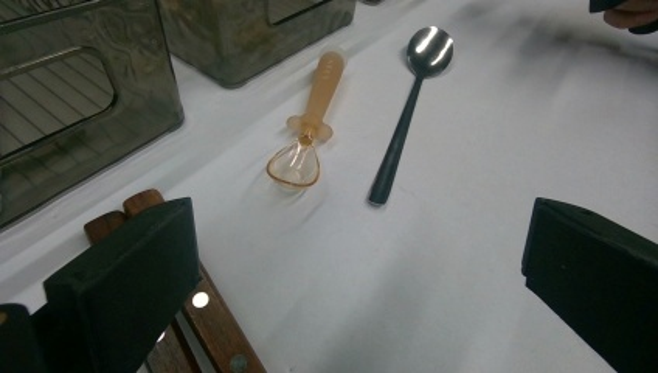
From the lens, the point at (519,254) is about one hundred sixty-nine millimetres away.
From where the picture was taken, the point at (183,80) is about two hundred twenty-four millimetres away.
The segment joining the point at (183,80) and the point at (596,328) has a length of two hundred forty millimetres.
From the viewpoint of this photo, the point at (83,90) is one hundred ninety-eight millimetres away.
The camera's distance to the point at (256,250) comes out to one hundred fifty-three millimetres.
The camera is separated from the point at (159,61) by one hundred sixty-two millimetres.
From the lens, the point at (596,328) is about sixty-nine millimetres away.
The camera's distance to the point at (512,41) comes out to three hundred twenty-two millimetres.
